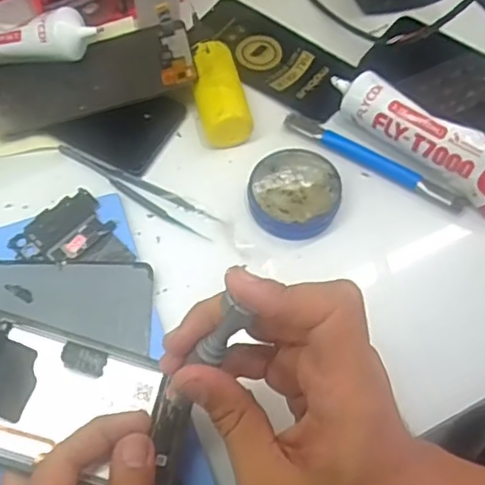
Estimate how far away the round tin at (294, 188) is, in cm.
41.5
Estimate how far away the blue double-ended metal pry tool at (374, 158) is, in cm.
43.4
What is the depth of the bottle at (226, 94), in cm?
44.5
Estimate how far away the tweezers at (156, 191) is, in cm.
42.5
